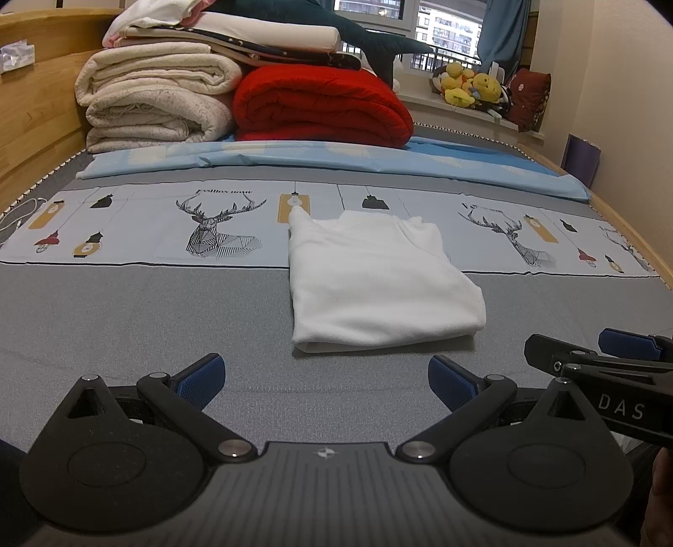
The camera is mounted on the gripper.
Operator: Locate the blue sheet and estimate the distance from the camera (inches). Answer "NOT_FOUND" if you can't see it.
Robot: 337,160, 30.8 in
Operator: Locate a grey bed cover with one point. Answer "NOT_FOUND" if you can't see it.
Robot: 126,320
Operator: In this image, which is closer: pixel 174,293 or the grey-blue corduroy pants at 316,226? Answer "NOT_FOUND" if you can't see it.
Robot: NOT_FOUND
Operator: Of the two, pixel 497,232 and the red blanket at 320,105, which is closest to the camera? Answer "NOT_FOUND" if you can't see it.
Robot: pixel 497,232
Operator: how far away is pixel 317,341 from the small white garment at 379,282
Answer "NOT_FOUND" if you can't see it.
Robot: approx. 4.1 in
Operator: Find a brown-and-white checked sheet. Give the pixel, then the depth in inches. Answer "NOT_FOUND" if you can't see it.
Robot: NOT_FOUND
